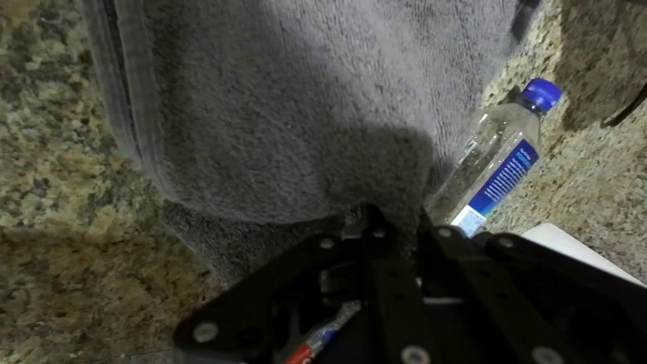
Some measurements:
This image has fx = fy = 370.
Query: Ignore everything else; how wide is the blue cap? A rough figure will do.
Result: 3 centimeters
Query: Work out whether the gray towel or the blue cap is the more distant one.
Result: The blue cap
